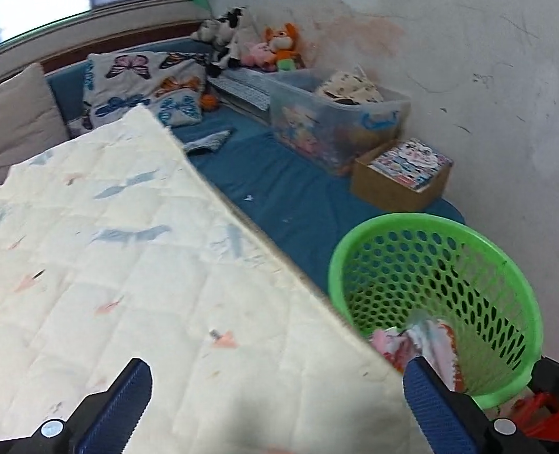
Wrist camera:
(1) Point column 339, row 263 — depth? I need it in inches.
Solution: ~13.1 inches.
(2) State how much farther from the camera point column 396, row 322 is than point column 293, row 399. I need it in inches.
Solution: ~12.6 inches.
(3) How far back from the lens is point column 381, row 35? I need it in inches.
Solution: ~36.4 inches.
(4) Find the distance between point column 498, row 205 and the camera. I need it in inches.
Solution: ~31.2 inches.
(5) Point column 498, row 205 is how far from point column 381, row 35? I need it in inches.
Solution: ~26.1 inches.
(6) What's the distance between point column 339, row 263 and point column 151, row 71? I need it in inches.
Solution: ~55.5 inches.
